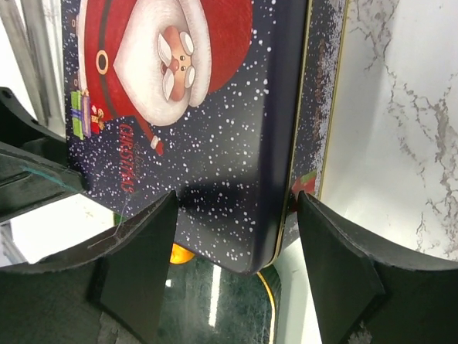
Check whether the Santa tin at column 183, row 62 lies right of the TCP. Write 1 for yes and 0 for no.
0
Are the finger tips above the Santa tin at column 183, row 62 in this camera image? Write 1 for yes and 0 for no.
0
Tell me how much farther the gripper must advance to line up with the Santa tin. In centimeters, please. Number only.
3.8
